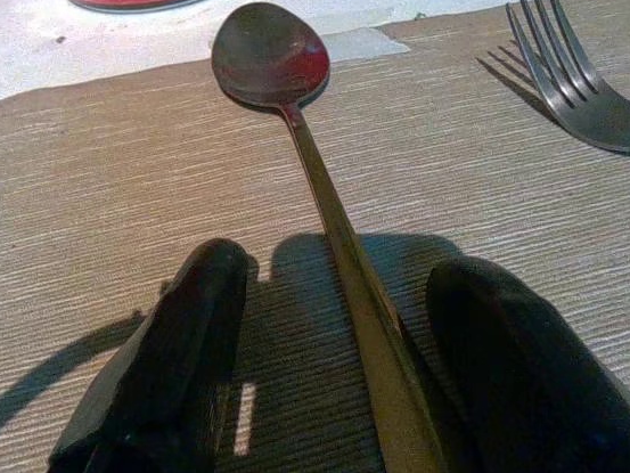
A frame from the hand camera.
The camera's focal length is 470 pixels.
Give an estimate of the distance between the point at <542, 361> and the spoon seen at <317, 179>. Approximately 8.2 cm.
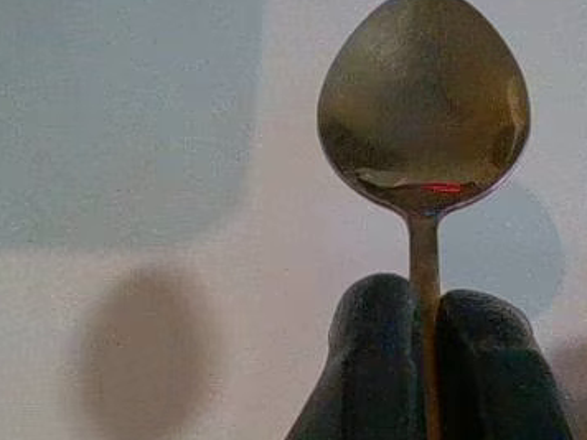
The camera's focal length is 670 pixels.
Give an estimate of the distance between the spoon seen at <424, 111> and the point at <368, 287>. Approximately 5.0 cm.
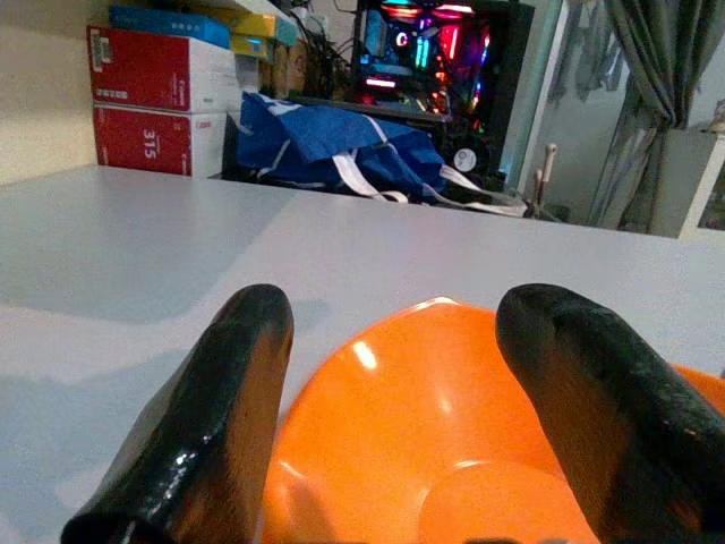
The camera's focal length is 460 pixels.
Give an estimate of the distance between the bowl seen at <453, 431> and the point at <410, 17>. Approximately 112.2 cm.
